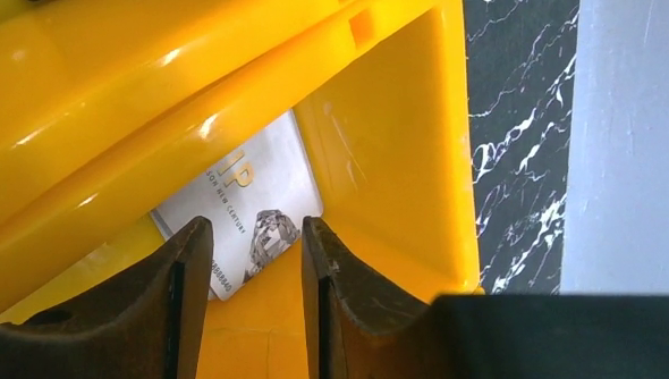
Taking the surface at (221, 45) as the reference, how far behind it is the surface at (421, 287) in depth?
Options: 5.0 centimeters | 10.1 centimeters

10.1 centimeters

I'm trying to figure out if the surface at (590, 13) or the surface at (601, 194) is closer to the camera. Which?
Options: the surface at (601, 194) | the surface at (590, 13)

the surface at (590, 13)

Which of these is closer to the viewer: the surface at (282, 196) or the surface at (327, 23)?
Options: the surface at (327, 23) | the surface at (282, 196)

the surface at (327, 23)

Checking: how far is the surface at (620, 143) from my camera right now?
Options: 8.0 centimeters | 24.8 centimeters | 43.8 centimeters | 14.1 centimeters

43.8 centimeters

